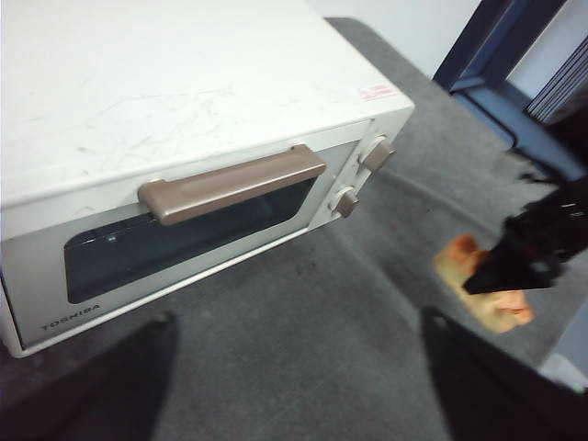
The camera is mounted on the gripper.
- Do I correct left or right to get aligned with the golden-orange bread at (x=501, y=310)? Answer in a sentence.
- The side of the gripper that the golden-orange bread at (x=501, y=310) is on is the right.
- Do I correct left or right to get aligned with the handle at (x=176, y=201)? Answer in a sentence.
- The side of the gripper that the handle at (x=176, y=201) is on is the left.
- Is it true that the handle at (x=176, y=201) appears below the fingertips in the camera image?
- No.
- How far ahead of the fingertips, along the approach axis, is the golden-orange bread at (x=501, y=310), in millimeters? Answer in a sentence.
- The remaining forward travel before the fingers are even with the golden-orange bread at (x=501, y=310) is 272 millimeters.
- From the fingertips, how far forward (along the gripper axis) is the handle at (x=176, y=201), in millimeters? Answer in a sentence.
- Along the tool axis, the handle at (x=176, y=201) sits beyond the tool tip by 126 millimeters.
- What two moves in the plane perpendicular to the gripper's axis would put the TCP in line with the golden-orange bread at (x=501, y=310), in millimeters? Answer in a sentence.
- In the tool frame, pointing the fingers straight at the golden-orange bread at (x=501, y=310) calls for a shift of 208 millimeters right and 169 millimeters down.
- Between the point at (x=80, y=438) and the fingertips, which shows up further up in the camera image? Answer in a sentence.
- The fingertips are further up in the camera image.
